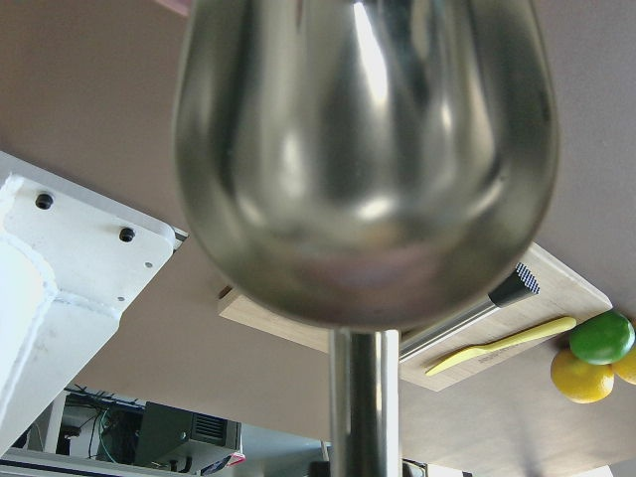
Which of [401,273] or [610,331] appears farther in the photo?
[610,331]

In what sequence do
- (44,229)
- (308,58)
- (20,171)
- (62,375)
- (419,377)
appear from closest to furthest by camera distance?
(308,58) < (20,171) < (44,229) < (62,375) < (419,377)

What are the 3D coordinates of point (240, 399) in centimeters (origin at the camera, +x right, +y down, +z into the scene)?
(-10.4, 21.8, 61.3)

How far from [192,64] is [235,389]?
1.834 ft

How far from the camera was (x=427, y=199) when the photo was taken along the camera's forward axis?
7.8 centimetres

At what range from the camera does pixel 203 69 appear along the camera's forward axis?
0.084m

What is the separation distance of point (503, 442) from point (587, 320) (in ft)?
1.389

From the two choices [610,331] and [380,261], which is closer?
[380,261]

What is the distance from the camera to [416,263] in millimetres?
78

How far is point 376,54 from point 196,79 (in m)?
0.034

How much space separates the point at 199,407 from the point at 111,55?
49.2cm

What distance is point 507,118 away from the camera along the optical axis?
3.67 inches

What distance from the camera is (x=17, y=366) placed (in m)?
0.352

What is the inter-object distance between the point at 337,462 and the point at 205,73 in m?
0.071

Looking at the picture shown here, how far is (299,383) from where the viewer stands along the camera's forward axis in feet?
1.928

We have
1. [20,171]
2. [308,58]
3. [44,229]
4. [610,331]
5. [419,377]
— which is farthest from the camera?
[419,377]

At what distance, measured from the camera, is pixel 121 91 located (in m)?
0.285

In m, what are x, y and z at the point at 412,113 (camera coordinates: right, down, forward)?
(0.016, -0.021, 0.077)

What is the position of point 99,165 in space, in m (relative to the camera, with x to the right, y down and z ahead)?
(-0.155, -0.051, 0.325)

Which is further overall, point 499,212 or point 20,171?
point 20,171

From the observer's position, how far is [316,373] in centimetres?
57.2

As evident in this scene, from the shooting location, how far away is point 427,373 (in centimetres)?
54.5

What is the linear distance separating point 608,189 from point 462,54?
0.352 meters
